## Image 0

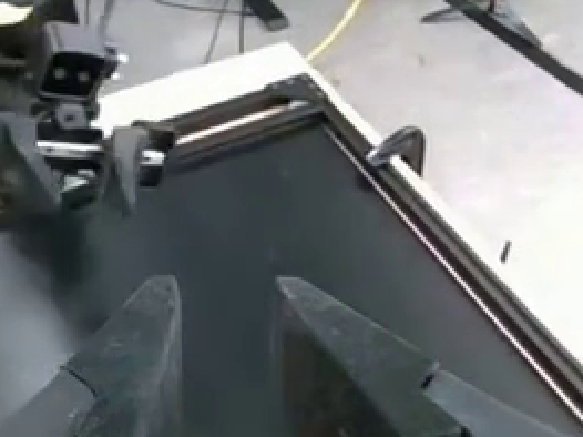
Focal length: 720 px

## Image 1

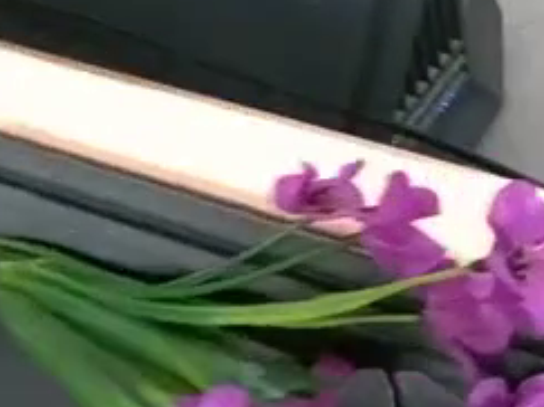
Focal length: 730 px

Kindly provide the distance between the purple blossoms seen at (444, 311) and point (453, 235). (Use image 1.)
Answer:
Close to 26 mm.
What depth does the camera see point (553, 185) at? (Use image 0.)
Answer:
Roughly 2083 mm from the viewpoint.
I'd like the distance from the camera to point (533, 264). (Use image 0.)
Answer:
Close to 1875 mm.
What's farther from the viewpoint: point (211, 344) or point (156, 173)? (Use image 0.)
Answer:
Farther: point (211, 344)
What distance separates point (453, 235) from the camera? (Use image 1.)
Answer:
Its depth is about 193 mm.
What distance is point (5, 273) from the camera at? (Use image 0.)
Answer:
I'd say 723 mm.
